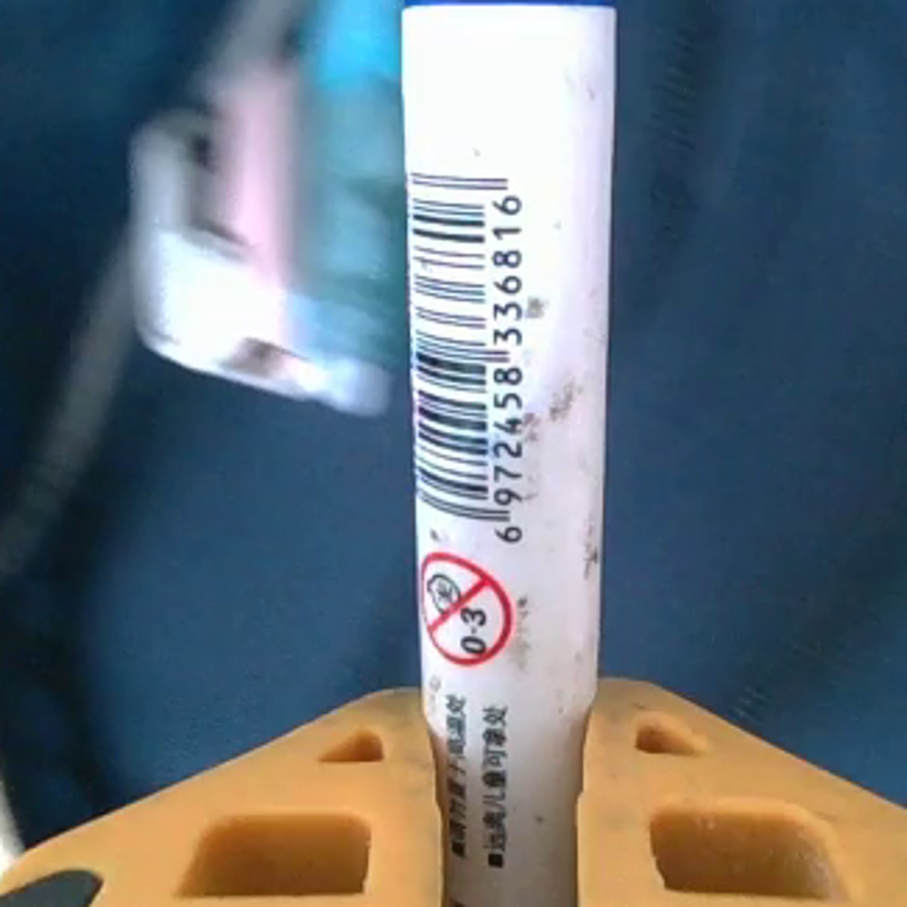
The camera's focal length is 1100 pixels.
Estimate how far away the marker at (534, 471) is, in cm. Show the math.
Actual span ≈ 1.3 cm
Opposite edges: (414, 471), (604, 471)
Apparent span = 604 - 414 = 190 px
Distance from the camera = focal length · actual span / apparent span = 1100 · 1.3 / 190 = 7.5 cm
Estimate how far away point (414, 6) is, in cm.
6.9
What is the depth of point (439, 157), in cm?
6.9
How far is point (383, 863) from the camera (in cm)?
6.5
